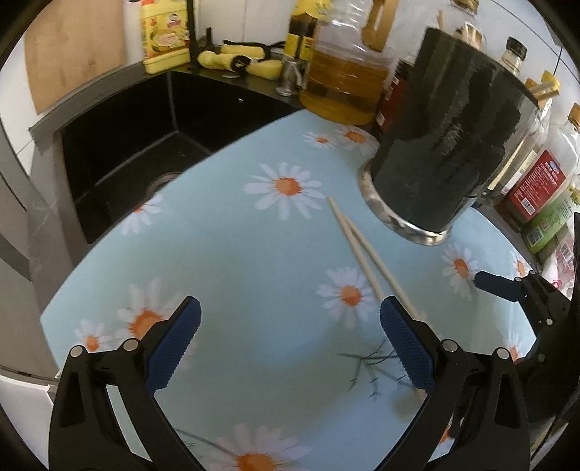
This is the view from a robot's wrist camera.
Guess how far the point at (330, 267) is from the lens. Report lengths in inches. 6.0
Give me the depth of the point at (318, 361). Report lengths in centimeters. 11.7
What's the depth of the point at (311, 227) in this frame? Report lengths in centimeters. 16.9
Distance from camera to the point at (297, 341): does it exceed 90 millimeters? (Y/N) Y
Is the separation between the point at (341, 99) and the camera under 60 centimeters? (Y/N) Y
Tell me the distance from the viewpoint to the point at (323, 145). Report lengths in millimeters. 233
